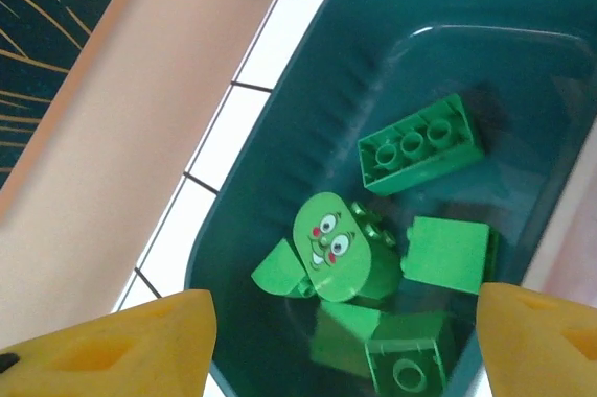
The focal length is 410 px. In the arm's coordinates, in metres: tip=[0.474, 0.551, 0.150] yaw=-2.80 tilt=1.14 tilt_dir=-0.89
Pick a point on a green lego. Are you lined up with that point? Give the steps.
Green lego: pixel (435, 141)
Where the gripper would land if it went straight down: (507, 356)
Gap right in the image: about -0.006 m
Gap up in the image: about 0.100 m
Image right, in the arm's axes = (cos(yaw), sin(yaw)) = (cos(-2.80), sin(-2.80)) = (-0.942, -0.335)
Image up, in the arm's axes = (-sin(yaw), cos(yaw)) = (0.335, -0.942)
Move = gap right * image right + gap up * image up = -0.006 * (-0.942, -0.335) + 0.100 * (0.335, -0.942) = (0.039, -0.092) m
Target = tip + move = (0.474, 0.551) + (0.039, -0.092) = (0.513, 0.459) m
Length of the move = sqrt(0.039^2 + (-0.092)^2) = 0.100 m
Lined up (within 0.02 m)? 0.100 >= 0.02, so no
